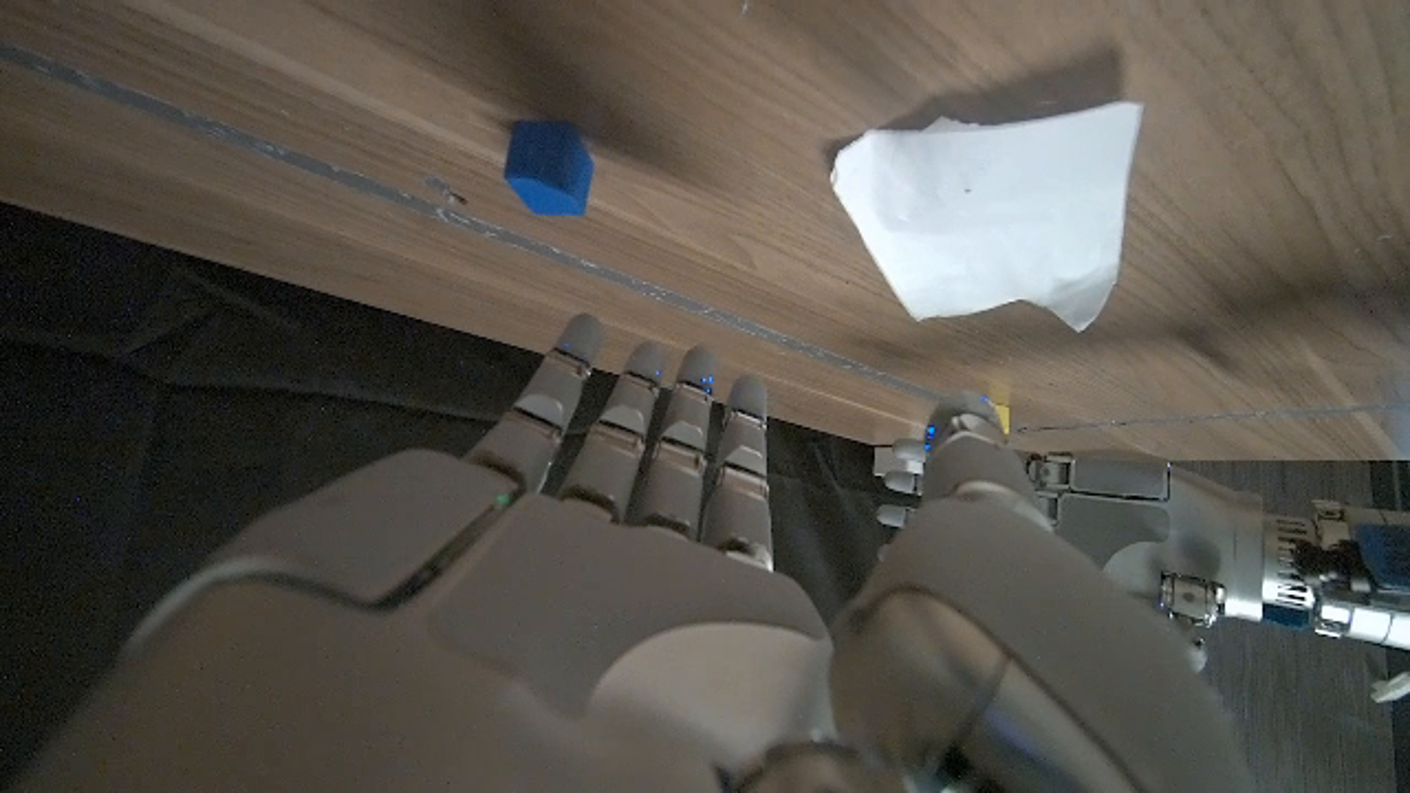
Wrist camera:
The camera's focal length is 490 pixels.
Prompt: I need the width of the blue block.
A. 7 cm
B. 4 cm
C. 2 cm
D. 1 cm
Response: B. 4 cm

Prompt: The label is how far from the camera?
A. 91 cm
B. 20 cm
C. 43 cm
Response: B. 20 cm

